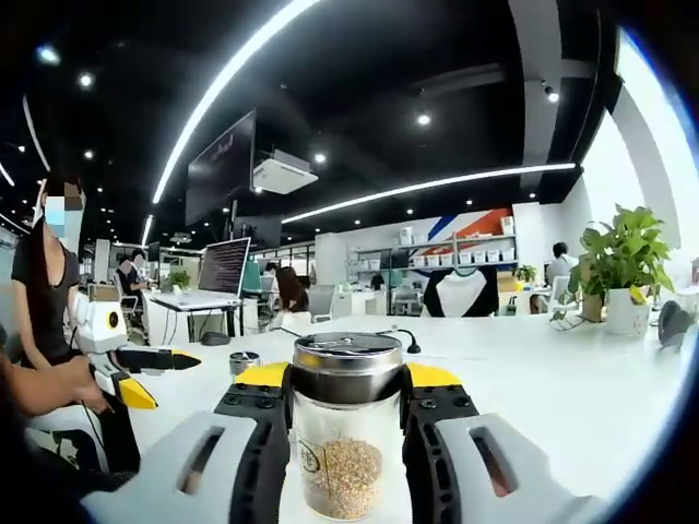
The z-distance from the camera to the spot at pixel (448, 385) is 0.08m.
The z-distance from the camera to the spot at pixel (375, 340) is 0.11m.
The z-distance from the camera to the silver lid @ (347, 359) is 0.08m.
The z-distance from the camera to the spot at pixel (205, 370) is 0.37m.
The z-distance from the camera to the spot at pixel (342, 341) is 0.11m.
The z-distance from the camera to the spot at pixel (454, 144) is 2.89m.
